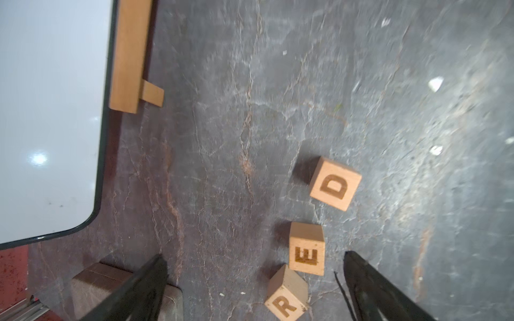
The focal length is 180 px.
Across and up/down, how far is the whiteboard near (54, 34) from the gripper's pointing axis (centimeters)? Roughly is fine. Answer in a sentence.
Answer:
Aligning the claw with the whiteboard near (54, 34) in the gripper frame takes 15 centimeters left and 11 centimeters up.
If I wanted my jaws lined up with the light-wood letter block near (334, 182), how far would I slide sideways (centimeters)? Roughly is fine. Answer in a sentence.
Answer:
Relative to the jaws, the side-to-side position of the light-wood letter block near (334, 182) is 6 centimeters right.
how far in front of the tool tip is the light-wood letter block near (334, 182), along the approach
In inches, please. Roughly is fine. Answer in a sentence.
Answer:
The remaining forward travel before the fingers are even with the light-wood letter block near (334, 182) is 2 inches.
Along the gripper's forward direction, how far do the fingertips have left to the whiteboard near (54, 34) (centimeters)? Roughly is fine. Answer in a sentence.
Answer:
For the fingertips to be even with the whiteboard near (54, 34), the arm must advance 9 centimeters.
